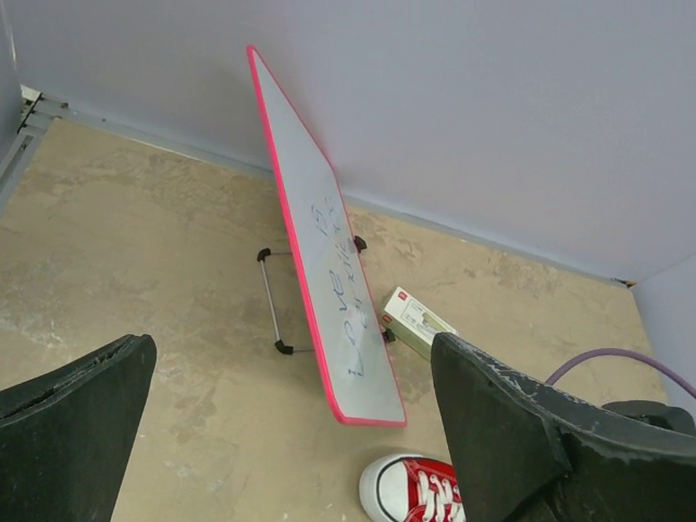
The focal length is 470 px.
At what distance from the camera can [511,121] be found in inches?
26.67

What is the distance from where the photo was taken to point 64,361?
0.50 m

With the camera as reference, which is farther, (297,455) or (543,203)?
(543,203)

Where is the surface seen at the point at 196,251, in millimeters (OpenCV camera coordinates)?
(-212, -13, 638)

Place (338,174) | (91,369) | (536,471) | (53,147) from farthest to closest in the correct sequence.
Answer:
(338,174) > (53,147) > (91,369) > (536,471)

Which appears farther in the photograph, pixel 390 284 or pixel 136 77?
pixel 390 284

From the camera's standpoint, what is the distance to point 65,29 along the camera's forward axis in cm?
57.7

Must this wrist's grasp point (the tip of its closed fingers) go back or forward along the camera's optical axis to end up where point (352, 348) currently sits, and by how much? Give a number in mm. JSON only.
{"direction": "forward", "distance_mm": 328}

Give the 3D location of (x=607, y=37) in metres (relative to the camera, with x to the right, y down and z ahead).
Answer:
(0.306, -0.265, 0.574)

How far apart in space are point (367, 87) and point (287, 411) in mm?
439

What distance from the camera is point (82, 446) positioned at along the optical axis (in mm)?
97

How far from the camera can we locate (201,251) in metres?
0.64

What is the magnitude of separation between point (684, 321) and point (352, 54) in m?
0.80

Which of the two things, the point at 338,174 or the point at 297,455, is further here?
the point at 338,174

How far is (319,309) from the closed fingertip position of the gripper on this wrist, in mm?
260

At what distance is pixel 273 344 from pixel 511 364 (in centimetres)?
39.6

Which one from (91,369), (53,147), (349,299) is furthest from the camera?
(53,147)

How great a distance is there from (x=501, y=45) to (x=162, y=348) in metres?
0.56

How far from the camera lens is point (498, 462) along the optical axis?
0.10 metres

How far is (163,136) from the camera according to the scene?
2.327ft

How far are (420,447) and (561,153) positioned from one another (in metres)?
0.48

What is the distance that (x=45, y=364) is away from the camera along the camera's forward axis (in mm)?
491

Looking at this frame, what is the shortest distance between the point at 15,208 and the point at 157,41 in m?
0.28

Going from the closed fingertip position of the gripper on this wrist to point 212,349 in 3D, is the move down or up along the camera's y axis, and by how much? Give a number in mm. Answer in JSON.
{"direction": "down", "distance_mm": 86}

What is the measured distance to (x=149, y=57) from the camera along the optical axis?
607mm

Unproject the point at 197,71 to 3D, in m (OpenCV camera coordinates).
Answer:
(-0.206, -0.259, 0.624)

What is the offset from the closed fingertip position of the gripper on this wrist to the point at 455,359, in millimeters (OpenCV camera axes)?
(47, 0, -21)
